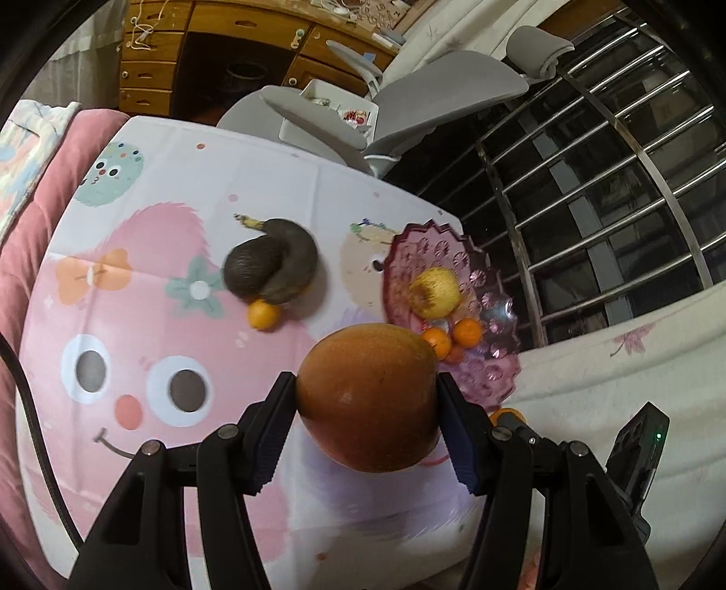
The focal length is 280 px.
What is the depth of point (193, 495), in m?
0.19
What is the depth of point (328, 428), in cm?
8.8
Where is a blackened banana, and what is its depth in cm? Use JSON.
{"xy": [290, 258], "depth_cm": 26.5}
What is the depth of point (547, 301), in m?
0.50
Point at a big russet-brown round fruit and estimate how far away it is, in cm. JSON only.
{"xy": [370, 400], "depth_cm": 8.4}
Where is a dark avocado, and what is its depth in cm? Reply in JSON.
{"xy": [252, 268], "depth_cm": 24.0}
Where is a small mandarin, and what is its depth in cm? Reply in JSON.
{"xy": [263, 315], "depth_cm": 26.0}
